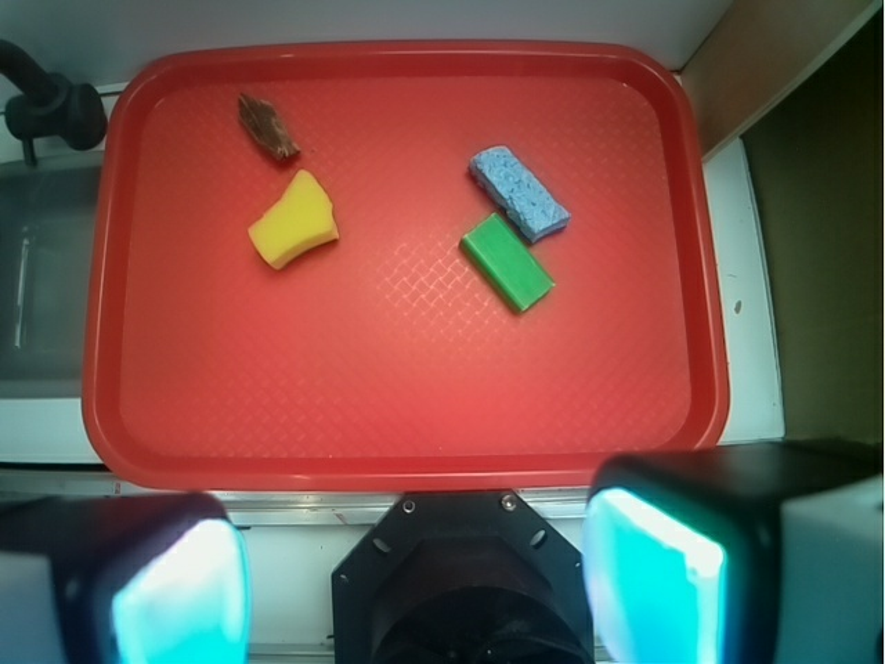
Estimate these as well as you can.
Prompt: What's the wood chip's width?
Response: About 24 millimeters.

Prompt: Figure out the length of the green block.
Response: About 62 millimeters.

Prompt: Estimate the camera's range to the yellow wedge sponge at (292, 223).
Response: About 287 millimeters.

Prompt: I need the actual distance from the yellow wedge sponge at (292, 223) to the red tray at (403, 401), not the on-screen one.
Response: About 134 millimeters.

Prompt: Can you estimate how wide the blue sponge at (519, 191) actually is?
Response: About 32 millimeters.

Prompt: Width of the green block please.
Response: About 33 millimeters.

